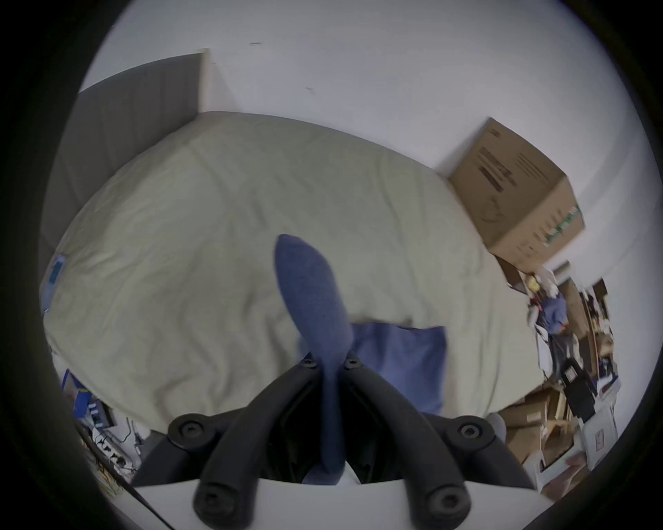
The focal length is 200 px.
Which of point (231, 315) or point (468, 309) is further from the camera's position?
point (468, 309)

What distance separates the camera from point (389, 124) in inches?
31.71

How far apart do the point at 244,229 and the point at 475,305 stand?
2.016 feet

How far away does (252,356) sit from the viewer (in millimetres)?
247

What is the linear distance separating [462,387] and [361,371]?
16.42 inches

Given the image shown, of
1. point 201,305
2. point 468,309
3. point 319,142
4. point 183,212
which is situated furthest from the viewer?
point 319,142

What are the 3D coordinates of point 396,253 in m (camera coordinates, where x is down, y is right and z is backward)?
(-0.030, 0.153, -0.449)

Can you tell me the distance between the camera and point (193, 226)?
323mm

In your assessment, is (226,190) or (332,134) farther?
(332,134)

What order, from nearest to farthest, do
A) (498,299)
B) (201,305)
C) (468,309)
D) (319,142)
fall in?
(201,305)
(468,309)
(498,299)
(319,142)

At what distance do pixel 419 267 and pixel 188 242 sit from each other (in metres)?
0.51

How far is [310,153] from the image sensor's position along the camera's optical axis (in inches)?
23.70

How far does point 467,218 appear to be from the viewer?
0.75m

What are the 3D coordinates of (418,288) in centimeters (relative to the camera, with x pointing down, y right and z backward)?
(5.1, 19.3, -41.2)

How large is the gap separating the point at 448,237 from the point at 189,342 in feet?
2.39

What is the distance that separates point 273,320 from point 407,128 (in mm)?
1073

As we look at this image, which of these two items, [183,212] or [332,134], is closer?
[183,212]

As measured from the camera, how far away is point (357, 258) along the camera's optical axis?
404 millimetres

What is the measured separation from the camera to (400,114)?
751 millimetres

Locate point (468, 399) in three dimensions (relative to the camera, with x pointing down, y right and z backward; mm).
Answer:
(297, 304, -297)

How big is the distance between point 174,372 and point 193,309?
0.10 m

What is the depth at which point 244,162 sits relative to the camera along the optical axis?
478mm

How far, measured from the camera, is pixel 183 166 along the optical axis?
0.41m
